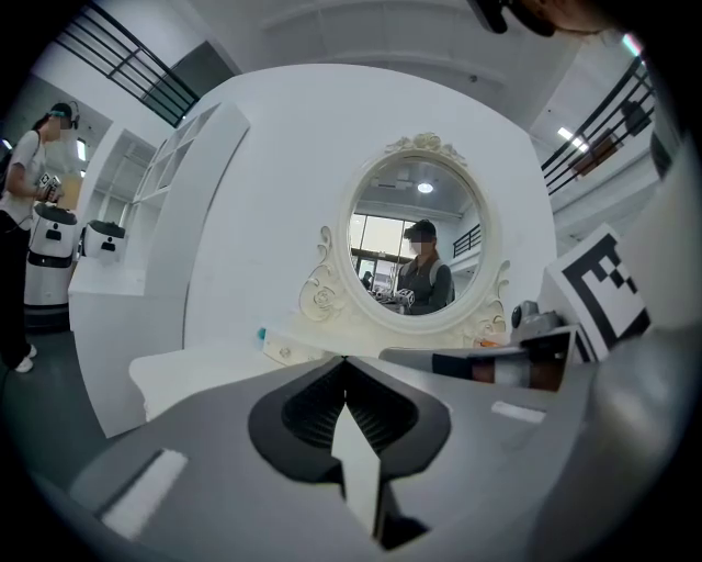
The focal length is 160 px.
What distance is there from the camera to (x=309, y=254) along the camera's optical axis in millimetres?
566

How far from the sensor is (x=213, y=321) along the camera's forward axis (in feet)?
2.106

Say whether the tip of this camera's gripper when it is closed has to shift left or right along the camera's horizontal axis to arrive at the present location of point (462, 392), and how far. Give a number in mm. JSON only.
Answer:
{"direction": "right", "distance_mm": 42}

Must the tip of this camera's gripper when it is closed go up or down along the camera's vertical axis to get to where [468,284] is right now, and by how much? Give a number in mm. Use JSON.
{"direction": "up", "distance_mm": 36}

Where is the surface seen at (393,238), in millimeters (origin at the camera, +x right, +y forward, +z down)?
(160, 531, -136)

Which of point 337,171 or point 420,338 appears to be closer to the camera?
point 420,338

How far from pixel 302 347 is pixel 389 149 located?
0.699 meters

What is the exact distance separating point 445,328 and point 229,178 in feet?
3.950

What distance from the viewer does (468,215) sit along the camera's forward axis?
472 millimetres

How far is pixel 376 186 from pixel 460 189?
307 millimetres

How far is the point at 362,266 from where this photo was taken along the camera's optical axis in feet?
1.733

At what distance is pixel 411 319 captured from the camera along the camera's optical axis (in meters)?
0.445

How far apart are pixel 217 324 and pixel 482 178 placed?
1218 mm

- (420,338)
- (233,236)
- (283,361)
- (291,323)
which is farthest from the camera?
(233,236)

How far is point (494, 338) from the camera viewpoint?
0.325 m

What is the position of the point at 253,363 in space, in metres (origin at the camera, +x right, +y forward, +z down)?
(-0.237, 0.371, 0.220)

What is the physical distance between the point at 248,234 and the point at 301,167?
368 millimetres

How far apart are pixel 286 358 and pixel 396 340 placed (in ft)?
1.006

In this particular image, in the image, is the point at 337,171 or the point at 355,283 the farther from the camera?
the point at 337,171

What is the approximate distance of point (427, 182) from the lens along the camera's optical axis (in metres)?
0.513

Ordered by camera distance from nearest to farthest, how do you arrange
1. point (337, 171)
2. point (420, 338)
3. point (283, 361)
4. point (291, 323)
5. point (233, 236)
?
1. point (283, 361)
2. point (420, 338)
3. point (291, 323)
4. point (337, 171)
5. point (233, 236)

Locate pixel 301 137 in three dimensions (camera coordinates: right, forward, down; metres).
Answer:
(-0.216, 0.649, -0.694)

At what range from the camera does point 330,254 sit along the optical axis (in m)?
0.519

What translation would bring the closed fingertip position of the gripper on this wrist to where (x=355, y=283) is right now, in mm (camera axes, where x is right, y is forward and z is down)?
(23, 374, -41)

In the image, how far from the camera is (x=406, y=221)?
52.5 centimetres

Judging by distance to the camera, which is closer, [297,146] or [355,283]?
[355,283]

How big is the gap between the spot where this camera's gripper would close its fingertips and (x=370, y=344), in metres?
0.390
